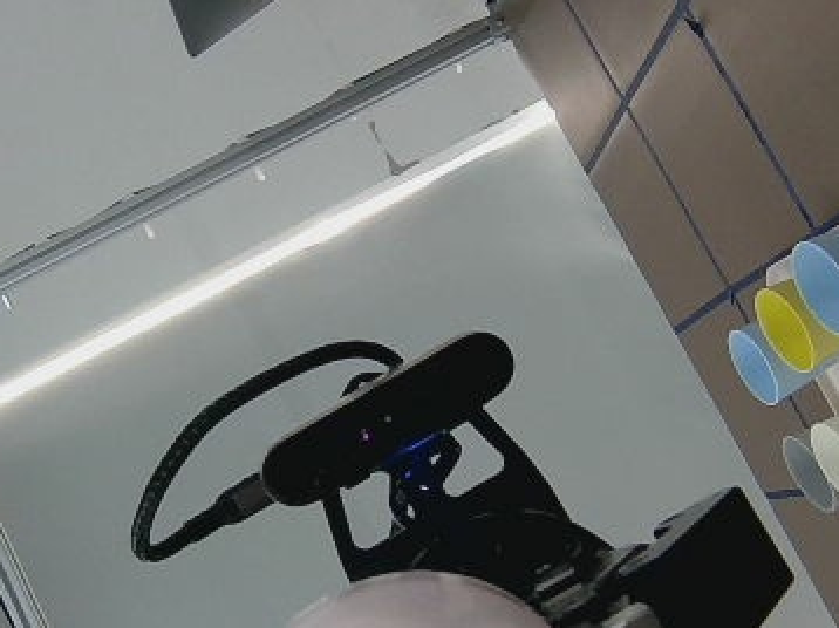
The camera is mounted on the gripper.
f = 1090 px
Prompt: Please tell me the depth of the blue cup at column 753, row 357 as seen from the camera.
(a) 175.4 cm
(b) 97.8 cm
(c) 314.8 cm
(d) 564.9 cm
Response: b

